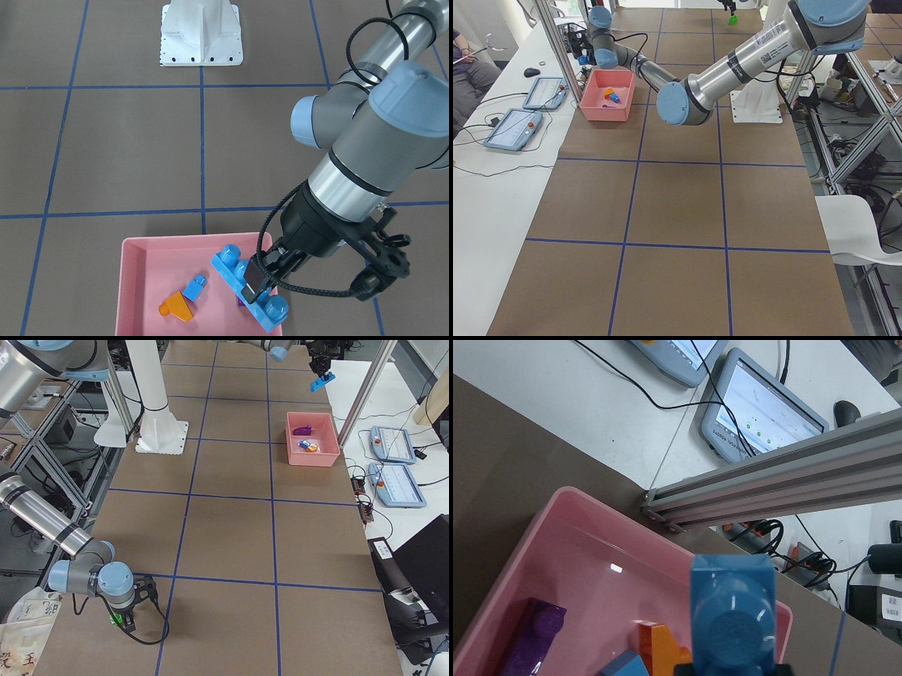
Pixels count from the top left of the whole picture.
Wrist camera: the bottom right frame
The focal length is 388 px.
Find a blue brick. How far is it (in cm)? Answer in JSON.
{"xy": [732, 617], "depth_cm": 14.3}
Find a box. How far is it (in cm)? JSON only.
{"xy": [573, 550], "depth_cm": 43.8}
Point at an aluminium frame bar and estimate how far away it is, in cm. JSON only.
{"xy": [815, 471], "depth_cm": 28.3}
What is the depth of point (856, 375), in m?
1.060
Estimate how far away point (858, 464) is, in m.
0.266
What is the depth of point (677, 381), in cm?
70.5
